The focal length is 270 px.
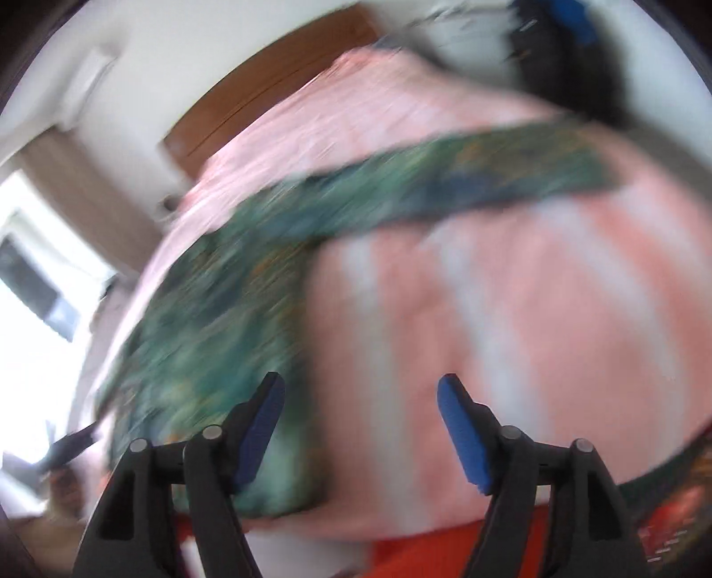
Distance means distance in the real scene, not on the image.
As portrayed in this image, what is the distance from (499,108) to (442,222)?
0.35 meters

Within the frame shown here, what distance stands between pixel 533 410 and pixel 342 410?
137 millimetres

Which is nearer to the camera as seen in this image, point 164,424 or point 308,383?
point 308,383

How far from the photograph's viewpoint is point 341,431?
19.3 centimetres

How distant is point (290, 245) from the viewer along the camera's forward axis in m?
0.35

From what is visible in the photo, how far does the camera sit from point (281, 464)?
177 millimetres

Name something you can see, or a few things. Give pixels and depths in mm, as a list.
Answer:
- jacket (213,337): 326 mm
- bedspread (511,311): 180 mm

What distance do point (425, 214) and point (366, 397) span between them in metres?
0.20

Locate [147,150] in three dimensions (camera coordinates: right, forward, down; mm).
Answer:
(-2006, 1821, -1503)

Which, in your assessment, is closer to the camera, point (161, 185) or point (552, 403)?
point (552, 403)

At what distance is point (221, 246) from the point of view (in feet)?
1.82

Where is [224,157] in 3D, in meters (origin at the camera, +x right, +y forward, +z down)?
(-0.917, 1.628, -1.050)

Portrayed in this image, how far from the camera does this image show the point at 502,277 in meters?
0.20

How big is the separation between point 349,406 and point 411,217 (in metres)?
0.21

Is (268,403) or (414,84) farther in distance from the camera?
(414,84)

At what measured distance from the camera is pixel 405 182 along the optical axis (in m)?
0.32

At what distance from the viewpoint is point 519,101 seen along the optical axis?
361 millimetres

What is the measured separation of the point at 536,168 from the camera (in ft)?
0.75
